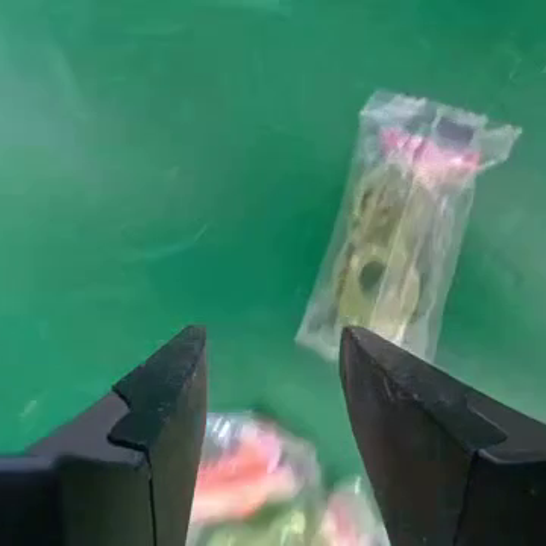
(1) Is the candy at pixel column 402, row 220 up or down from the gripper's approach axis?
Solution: up
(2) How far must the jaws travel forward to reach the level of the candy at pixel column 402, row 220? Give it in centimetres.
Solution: 3.6 centimetres
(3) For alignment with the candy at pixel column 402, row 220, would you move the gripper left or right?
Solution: right
